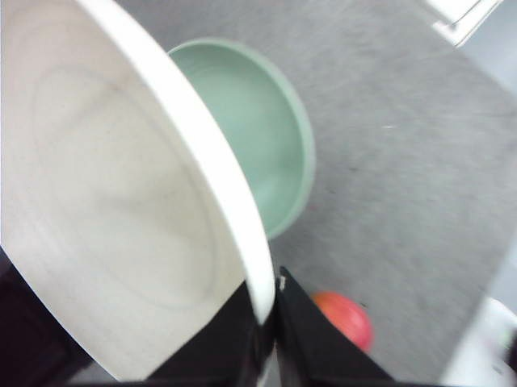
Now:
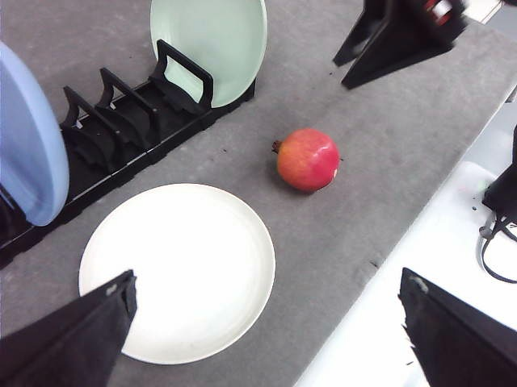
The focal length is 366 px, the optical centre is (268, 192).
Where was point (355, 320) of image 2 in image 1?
out of view
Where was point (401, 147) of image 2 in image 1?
[426, 283]
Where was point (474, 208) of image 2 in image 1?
[500, 371]
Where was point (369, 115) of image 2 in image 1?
[392, 235]
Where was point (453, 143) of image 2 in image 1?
[479, 274]
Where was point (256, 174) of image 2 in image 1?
hidden
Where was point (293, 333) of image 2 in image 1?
out of view
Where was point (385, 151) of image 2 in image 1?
[410, 291]
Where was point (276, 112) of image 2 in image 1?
[286, 231]
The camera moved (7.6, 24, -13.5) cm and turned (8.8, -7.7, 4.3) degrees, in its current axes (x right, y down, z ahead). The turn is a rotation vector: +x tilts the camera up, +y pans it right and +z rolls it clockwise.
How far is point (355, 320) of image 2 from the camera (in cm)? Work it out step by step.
In image 1: out of view, so can't triangulate
Estimated depth: about 41.1 cm
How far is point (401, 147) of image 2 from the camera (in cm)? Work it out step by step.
In image 1: (426, 283)
Lens distortion: small
Corrected for the turn = (426, 283) rotated by (-8.8, 7.7, -4.3) degrees = (509, 339)
Disparity in y = 339 - 147 = 192 px
Pixels from centre = 339 - 192 = 147 px
Depth = (focal length * move down - pixels from centre * move ahead) / disparity = (366 * 24 - 147 * (-13.5)) / 192 = (8784 - (-1984.5)) / 192 = 10768.5 / 192 = 56.1 cm
